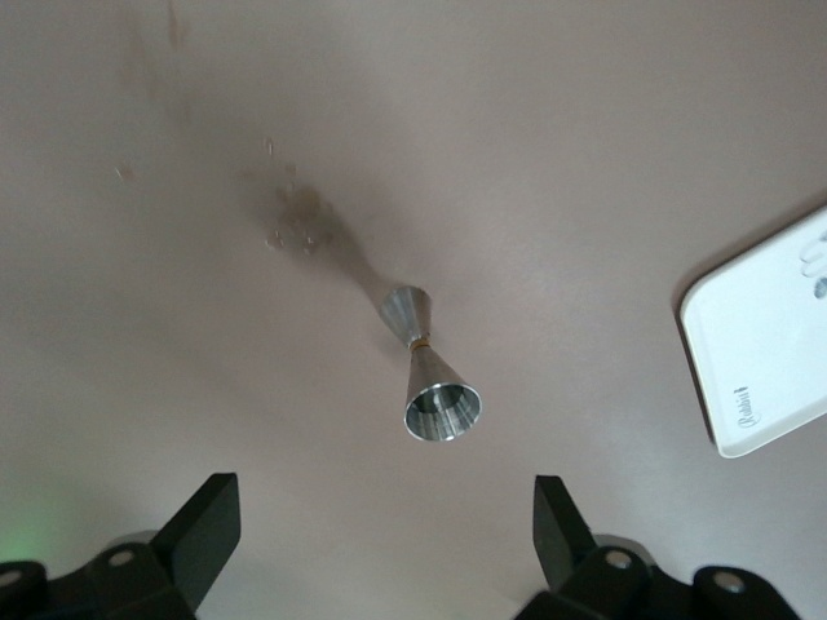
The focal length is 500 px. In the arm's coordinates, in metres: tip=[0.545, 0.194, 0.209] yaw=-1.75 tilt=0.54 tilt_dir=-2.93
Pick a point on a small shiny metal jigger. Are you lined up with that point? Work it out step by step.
Small shiny metal jigger: at (443, 407)
Going straight down, the gripper lands at: (329, 236)
Offset right in the picture ≈ 0.055 m
Offset up in the picture ≈ -0.080 m
Picture right, in the arm's axes = (cos(yaw), sin(yaw)) = (cos(-1.75), sin(-1.75)) = (-0.178, -0.984)
Picture up, in the arm's axes = (-sin(yaw), cos(yaw)) = (0.984, -0.178)
Move = offset right · picture right + offset up · picture up = 0.055 · (-0.178, -0.984) + (-0.080) · (0.984, -0.178) = (-0.089, -0.040) m
New position = tip + move = (0.545, 0.194) + (-0.089, -0.040) = (0.456, 0.154) m
Distance to move = √((-0.089)² + (-0.040)²) = 0.098 m
Lined up (within 0.02 m)? 0.098 ≥ 0.02, so no
